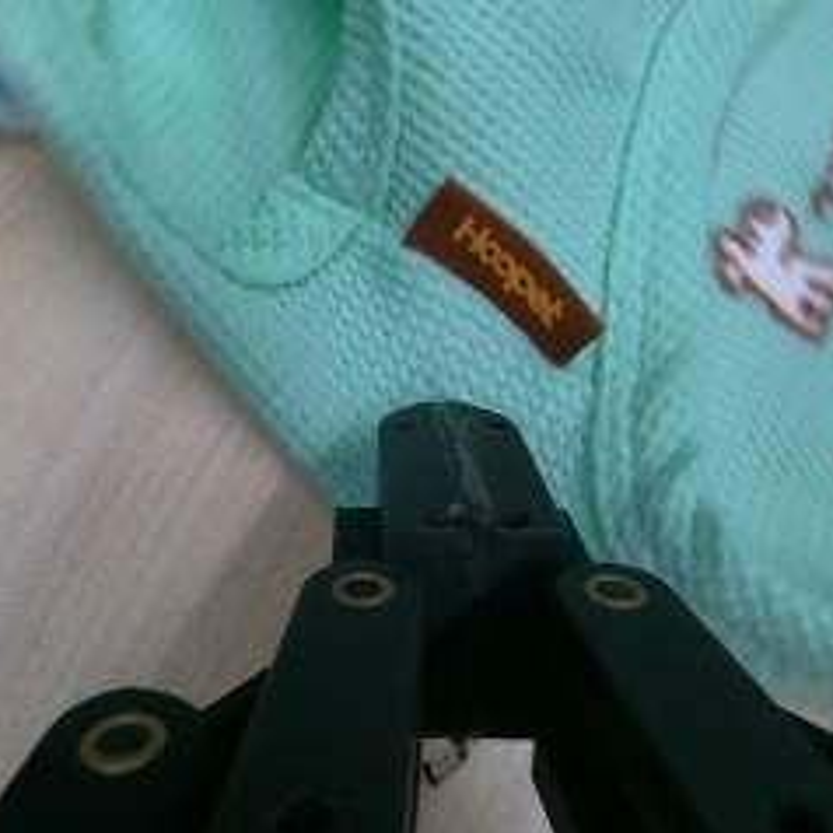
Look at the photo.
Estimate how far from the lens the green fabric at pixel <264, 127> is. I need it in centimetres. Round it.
10 centimetres
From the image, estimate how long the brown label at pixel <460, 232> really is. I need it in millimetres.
27 millimetres
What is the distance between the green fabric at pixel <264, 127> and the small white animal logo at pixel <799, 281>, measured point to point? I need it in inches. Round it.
3 inches
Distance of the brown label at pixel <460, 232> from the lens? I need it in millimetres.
99 millimetres
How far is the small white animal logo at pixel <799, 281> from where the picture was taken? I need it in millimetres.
109 millimetres
